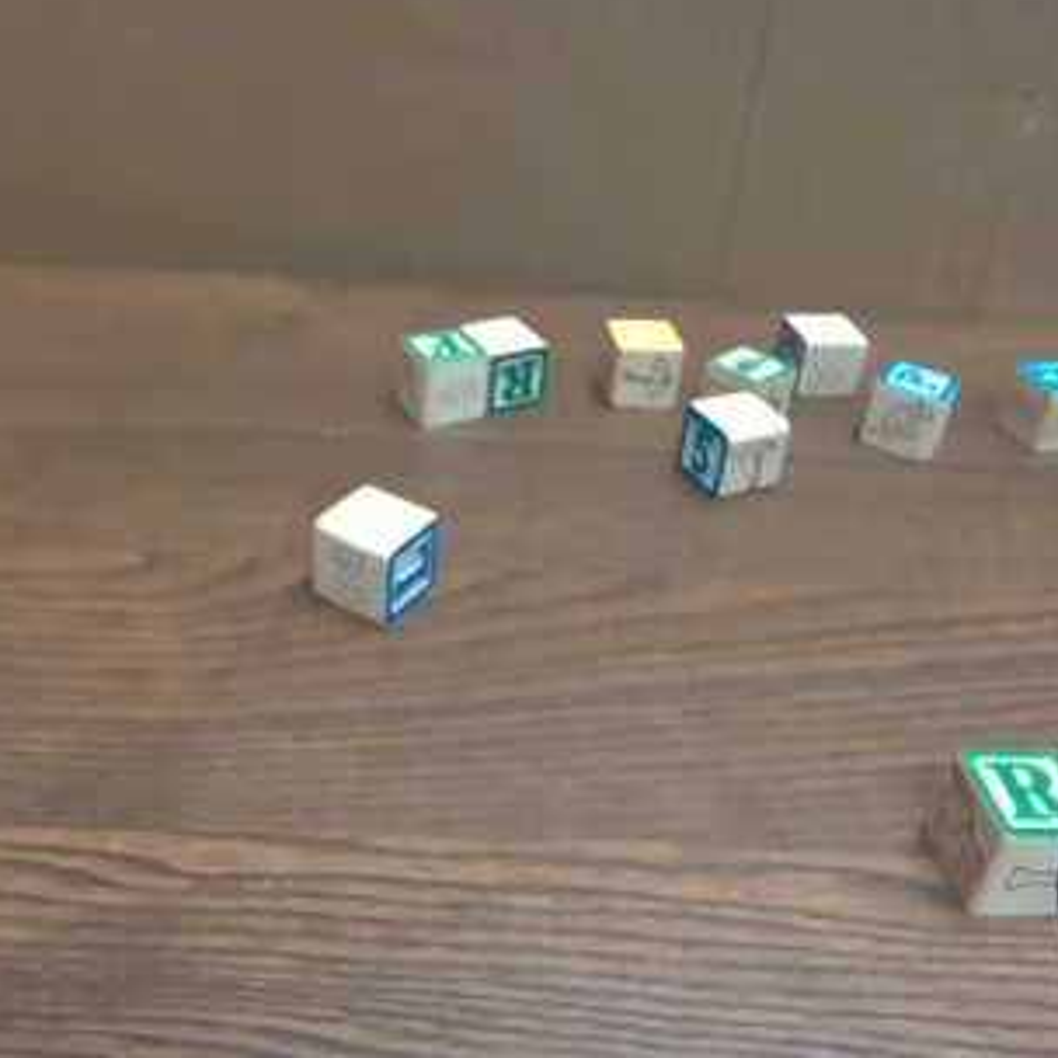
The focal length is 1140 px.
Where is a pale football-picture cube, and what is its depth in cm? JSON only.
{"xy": [377, 534], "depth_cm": 36.7}
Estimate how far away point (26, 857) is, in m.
0.286
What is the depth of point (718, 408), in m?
0.454
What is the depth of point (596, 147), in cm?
59.2
